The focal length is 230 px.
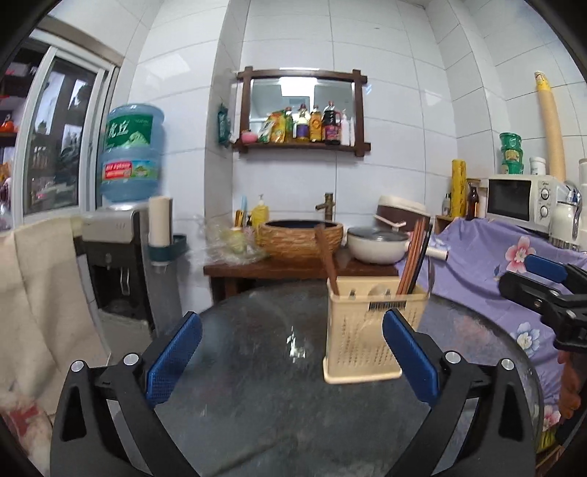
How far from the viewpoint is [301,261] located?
0.913 metres

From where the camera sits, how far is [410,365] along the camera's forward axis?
76 mm

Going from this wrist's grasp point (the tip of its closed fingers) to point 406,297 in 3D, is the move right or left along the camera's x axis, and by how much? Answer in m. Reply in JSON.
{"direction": "right", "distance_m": 0.150}

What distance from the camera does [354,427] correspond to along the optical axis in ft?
0.716

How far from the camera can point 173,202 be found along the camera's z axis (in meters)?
0.866

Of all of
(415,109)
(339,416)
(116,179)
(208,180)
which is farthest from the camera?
(415,109)

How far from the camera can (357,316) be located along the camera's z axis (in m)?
0.274

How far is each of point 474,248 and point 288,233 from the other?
2.908ft

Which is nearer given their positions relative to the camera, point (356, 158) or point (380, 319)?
point (380, 319)

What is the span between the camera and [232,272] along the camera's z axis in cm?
86.6

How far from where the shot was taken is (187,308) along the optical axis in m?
0.982

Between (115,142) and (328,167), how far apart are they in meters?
1.079

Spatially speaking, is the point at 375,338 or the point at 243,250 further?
the point at 243,250

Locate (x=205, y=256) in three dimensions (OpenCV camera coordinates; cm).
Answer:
(-36.6, 4.0, 88.5)

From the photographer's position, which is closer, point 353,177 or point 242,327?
point 242,327

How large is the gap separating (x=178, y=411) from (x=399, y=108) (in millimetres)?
1654

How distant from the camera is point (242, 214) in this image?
3.968ft

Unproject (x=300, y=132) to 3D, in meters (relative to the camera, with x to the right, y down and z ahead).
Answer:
(0.037, -0.611, 1.093)

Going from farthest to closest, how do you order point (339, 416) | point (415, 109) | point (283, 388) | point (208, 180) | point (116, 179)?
point (415, 109) > point (208, 180) > point (116, 179) > point (283, 388) > point (339, 416)

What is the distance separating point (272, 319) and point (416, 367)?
46.4 cm

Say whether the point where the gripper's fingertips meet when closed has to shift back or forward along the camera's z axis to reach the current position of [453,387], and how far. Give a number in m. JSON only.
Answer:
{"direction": "back", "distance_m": 0.082}

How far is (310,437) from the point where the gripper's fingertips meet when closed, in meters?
0.220

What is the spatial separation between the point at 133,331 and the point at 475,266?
1434mm

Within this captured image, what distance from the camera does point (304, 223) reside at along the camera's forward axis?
118.2 cm

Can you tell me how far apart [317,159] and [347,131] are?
236 mm

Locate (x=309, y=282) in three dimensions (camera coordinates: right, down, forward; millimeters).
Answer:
(53, 119, 739)

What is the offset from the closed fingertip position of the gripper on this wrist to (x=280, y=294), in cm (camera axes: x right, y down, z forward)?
(-3.8, 10.5, 51.3)
